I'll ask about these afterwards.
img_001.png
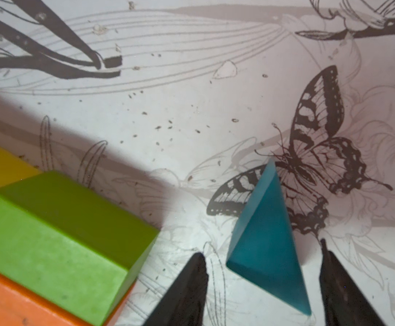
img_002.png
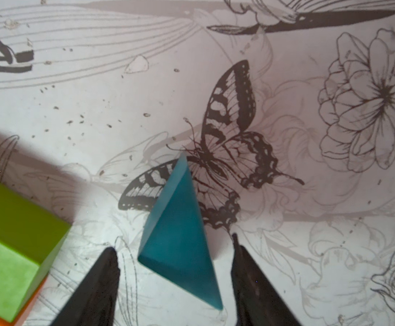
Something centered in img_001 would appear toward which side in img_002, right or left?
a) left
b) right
a
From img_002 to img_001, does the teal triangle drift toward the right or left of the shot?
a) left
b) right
b
